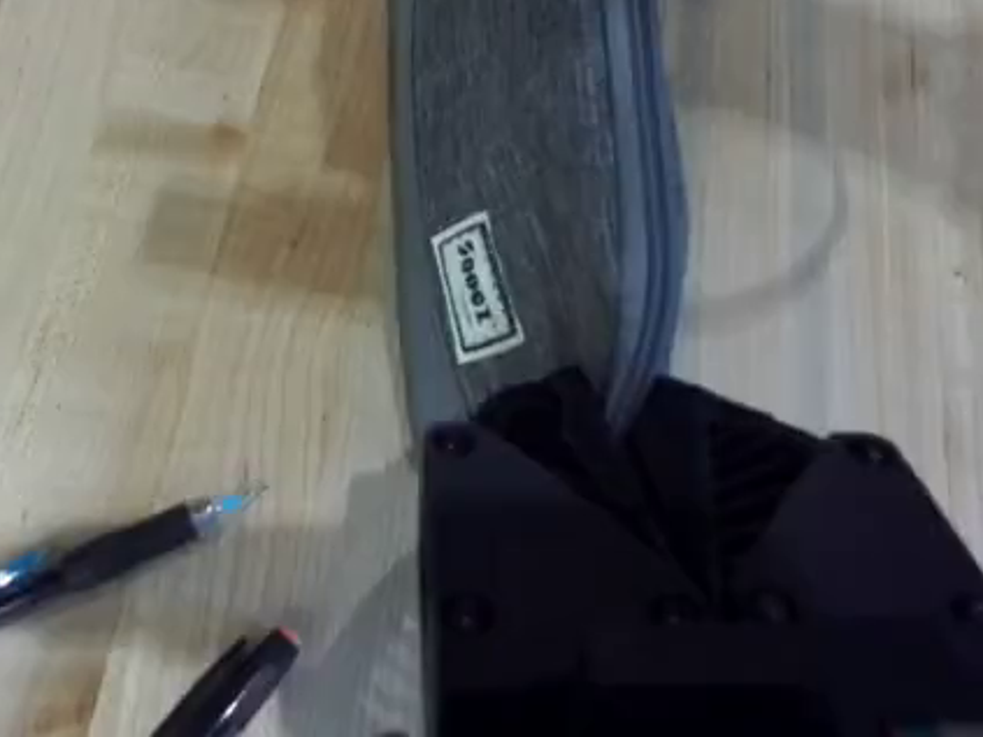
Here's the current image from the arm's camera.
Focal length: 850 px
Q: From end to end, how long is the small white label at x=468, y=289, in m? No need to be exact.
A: About 0.04 meters.
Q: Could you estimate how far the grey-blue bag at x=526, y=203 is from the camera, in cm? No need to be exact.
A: About 21 centimeters.
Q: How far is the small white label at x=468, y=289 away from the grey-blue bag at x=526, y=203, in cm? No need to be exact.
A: About 3 centimeters.
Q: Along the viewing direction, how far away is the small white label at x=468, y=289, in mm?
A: About 223 millimeters.
